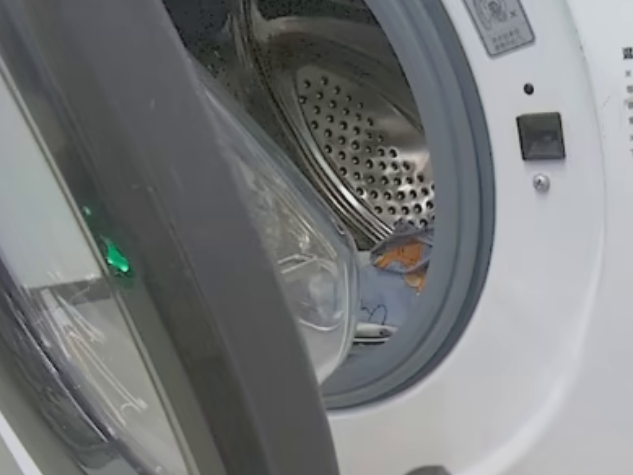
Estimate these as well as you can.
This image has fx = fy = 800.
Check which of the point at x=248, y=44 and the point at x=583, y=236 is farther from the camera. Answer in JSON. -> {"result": "point at x=248, y=44"}
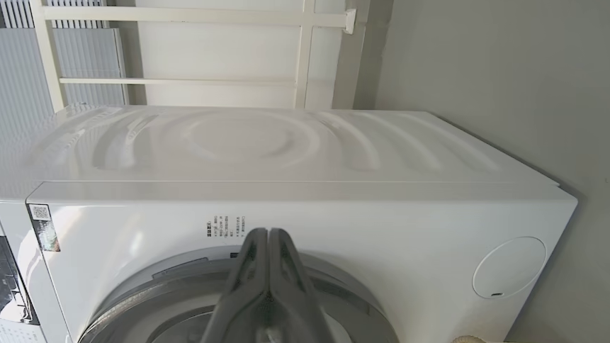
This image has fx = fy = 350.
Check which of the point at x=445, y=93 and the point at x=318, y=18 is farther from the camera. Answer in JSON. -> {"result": "point at x=318, y=18"}
